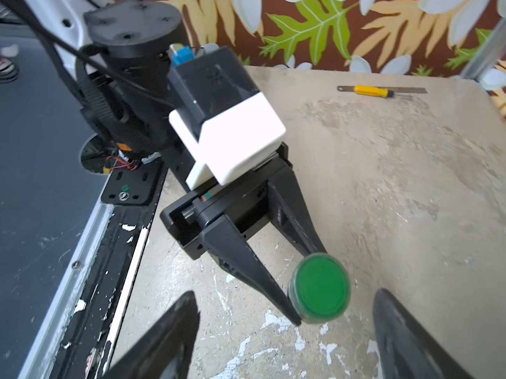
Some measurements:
**Question:** Let me know the depth of the green lid. Roughly is fine. Use a full sentence.
**Answer:** The depth of the green lid is 13cm.

**Question:** Do you know how wide the green lid is? Roughly is fine. Use a full sentence.
**Answer:** The width across the green lid works out to 3cm.

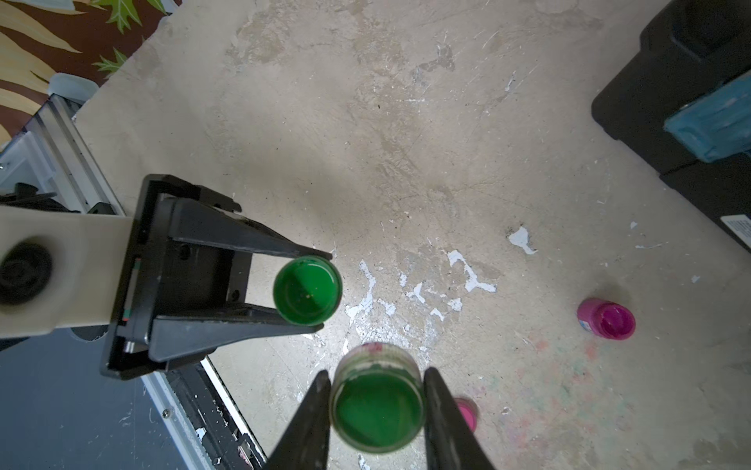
**Question:** Let me know the depth of the green paint jar seen at 309,279. Roughly is fine. Use a full sentence.
**Answer:** The depth of the green paint jar seen at 309,279 is 13cm.

**Question:** Do you know how wide the green paint jar seen at 309,279 is? Roughly is fine. Use a full sentence.
**Answer:** The width across the green paint jar seen at 309,279 works out to 3cm.

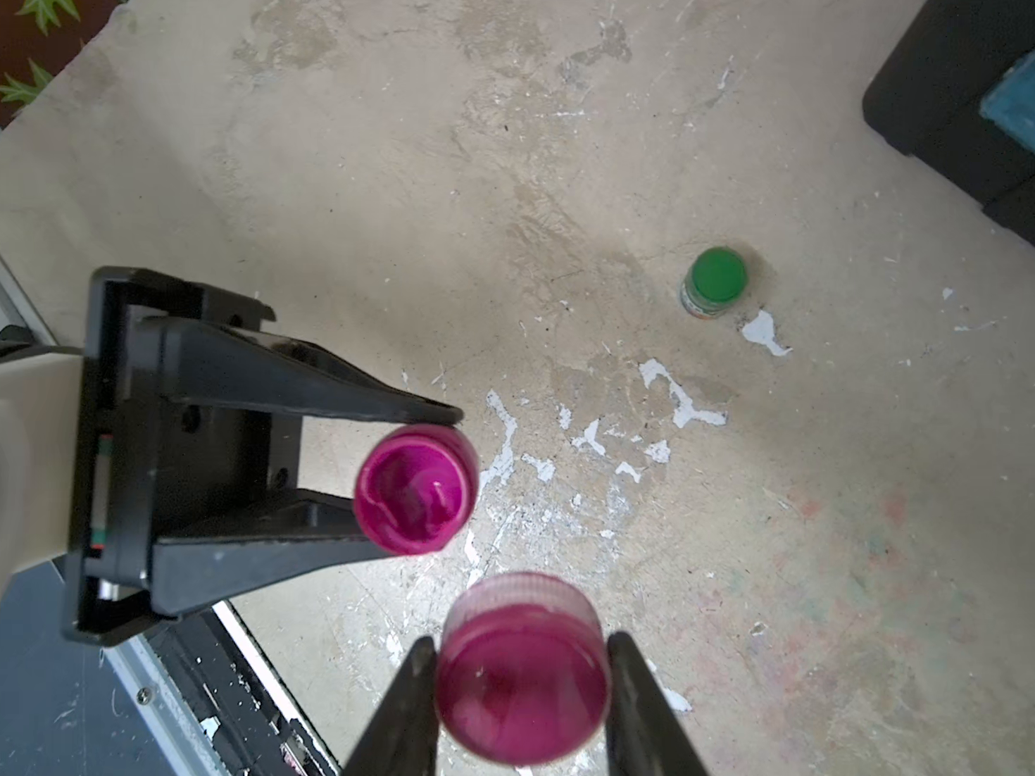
**Question:** Let me know the depth of the pink lid seen at 417,473. Roughly is fine. Use a full sentence.
**Answer:** The depth of the pink lid seen at 417,473 is 13cm.

**Question:** Do you know how wide the pink paint jar seen at 521,676 is? Roughly is fine. Use a full sentence.
**Answer:** The width across the pink paint jar seen at 521,676 works out to 3cm.

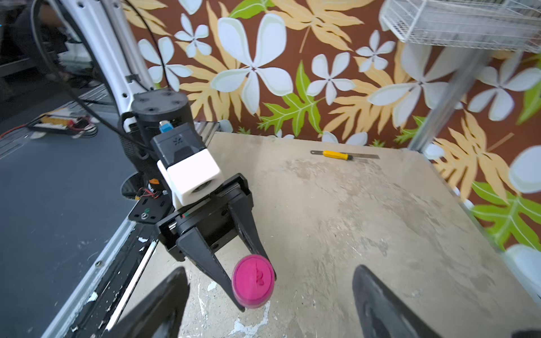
**Question:** Let me know the depth of the pink lid. Roughly is fine. Use a full sentence.
**Answer:** The depth of the pink lid is 14cm.

**Question:** Do you know how wide the pink lid is? Roughly is fine. Use a full sentence.
**Answer:** The width across the pink lid works out to 3cm.

